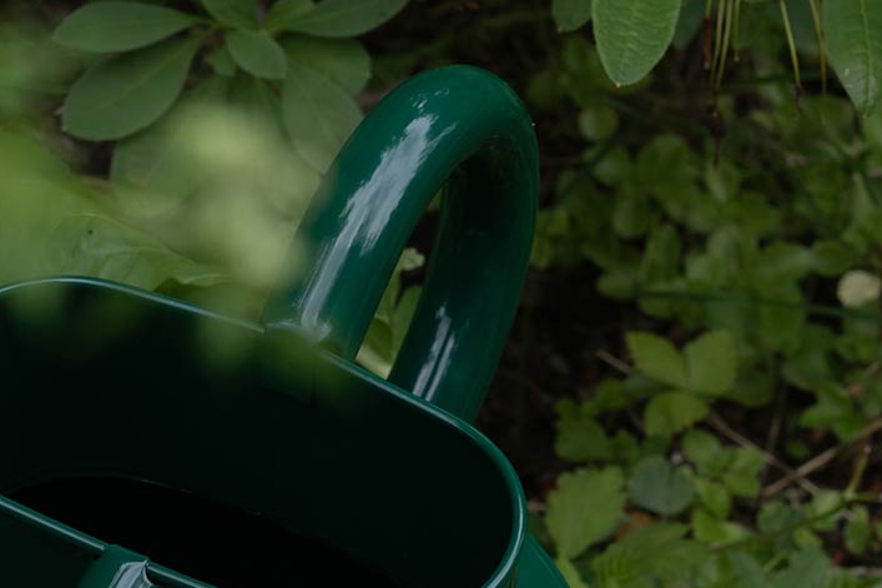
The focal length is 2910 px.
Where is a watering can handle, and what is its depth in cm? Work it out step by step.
Pixel: (386, 211)
Edges: (391, 378), (465, 69)
Apparent size = sqrt((465 - 391)^2 + (378 - 69)^2) = 318 px
Actual size: about 8.7 cm
Distance from the camera = focal length * actual size / apparent size = 2910 * 8.7 / 318 = 79.6 cm
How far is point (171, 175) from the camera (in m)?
1.013
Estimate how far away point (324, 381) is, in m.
0.760
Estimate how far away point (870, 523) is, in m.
1.145
